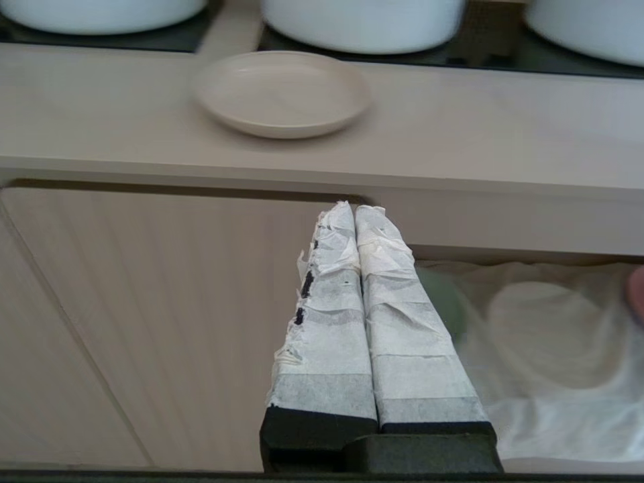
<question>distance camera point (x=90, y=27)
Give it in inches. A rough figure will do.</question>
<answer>24</answer>
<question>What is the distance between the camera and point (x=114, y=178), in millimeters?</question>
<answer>438</answer>
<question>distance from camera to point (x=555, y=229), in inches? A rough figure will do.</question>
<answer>19</answer>
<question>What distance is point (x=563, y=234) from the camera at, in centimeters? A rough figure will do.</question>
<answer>49</answer>
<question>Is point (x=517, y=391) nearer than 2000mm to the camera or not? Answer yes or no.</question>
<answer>yes</answer>
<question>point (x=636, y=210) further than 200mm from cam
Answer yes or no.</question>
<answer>yes</answer>
